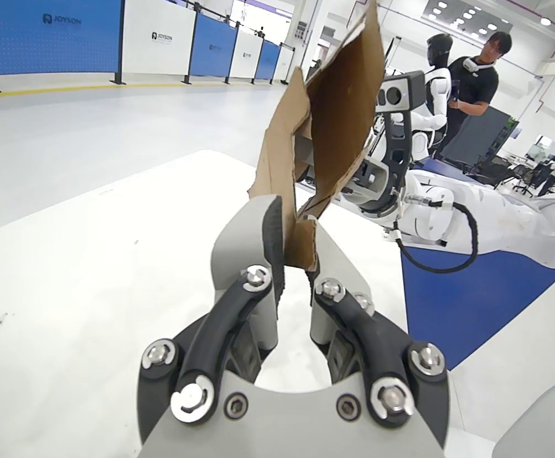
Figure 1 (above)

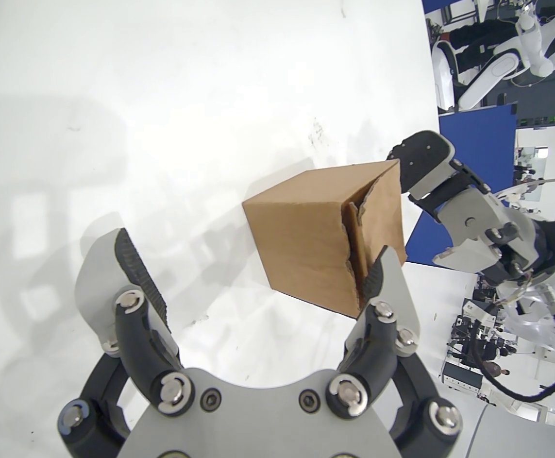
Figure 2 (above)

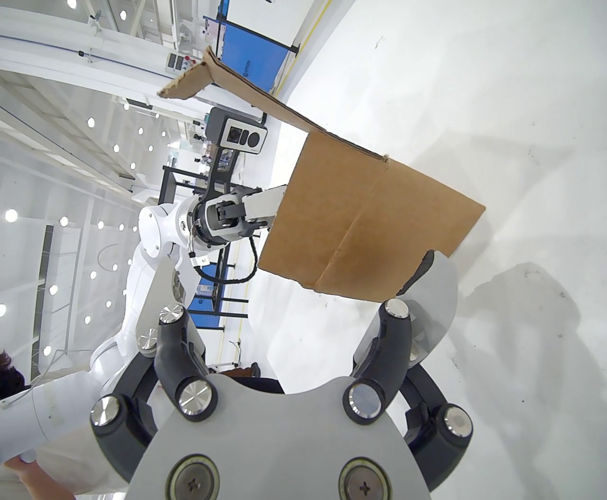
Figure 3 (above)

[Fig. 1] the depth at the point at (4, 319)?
approximately 267 millimetres
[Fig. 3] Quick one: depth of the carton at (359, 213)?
approximately 124 millimetres
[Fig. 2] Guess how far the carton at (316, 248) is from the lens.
approximately 142 millimetres
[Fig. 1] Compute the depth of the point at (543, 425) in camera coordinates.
approximately 260 millimetres
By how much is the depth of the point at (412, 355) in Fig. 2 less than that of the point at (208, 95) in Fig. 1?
3988 millimetres
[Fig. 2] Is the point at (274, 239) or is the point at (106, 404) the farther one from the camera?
the point at (274, 239)
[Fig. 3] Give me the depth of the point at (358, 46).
approximately 283 millimetres
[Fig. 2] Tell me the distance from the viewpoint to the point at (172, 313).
approximately 141 millimetres
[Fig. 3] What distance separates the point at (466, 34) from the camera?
approximately 141 millimetres
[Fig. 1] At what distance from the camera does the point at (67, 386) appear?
approximately 242 millimetres
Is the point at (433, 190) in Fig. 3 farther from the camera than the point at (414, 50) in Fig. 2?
no
